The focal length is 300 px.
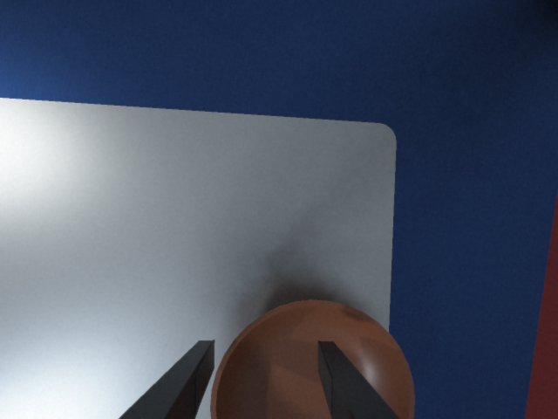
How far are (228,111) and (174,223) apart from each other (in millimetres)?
80

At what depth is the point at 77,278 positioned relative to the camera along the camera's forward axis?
18.5 centimetres

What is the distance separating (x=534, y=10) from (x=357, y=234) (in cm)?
19.9

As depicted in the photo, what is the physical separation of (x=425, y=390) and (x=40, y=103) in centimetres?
30.7

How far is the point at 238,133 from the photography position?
0.19 m

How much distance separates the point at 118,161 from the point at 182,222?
55 millimetres

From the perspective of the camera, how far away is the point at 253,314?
0.625 ft

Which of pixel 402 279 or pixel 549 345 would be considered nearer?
pixel 402 279

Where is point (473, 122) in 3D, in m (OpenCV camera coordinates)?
(0.132, -0.059, 0.203)

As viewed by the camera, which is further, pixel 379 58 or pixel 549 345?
pixel 549 345

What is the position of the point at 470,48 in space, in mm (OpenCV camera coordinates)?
(131, -110, 204)

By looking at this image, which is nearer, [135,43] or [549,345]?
[135,43]

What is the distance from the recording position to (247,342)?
0.573 ft

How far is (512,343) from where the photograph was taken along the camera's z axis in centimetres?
20.1

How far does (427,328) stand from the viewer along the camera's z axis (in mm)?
198

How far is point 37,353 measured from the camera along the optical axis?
0.600ft

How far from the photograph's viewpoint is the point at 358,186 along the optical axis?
0.20 m
